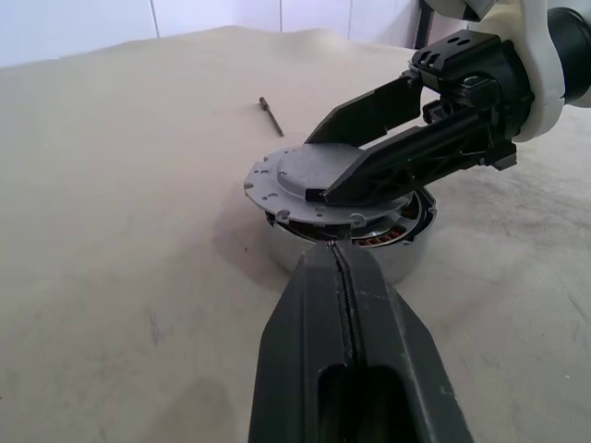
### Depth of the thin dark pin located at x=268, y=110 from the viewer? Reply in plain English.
In camera coordinates, the thin dark pin located at x=268, y=110 has a depth of 329 millimetres.

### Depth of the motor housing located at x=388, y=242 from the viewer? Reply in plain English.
In camera coordinates, the motor housing located at x=388, y=242 has a depth of 152 millimetres.

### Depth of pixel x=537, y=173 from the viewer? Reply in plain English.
In camera coordinates, pixel x=537, y=173 has a depth of 249 millimetres.

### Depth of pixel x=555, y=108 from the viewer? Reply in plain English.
In camera coordinates, pixel x=555, y=108 has a depth of 150 millimetres.

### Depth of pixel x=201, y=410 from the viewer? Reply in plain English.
In camera coordinates, pixel x=201, y=410 has a depth of 119 millimetres.

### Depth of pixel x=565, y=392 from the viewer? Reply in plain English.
In camera coordinates, pixel x=565, y=392 has a depth of 122 millimetres.

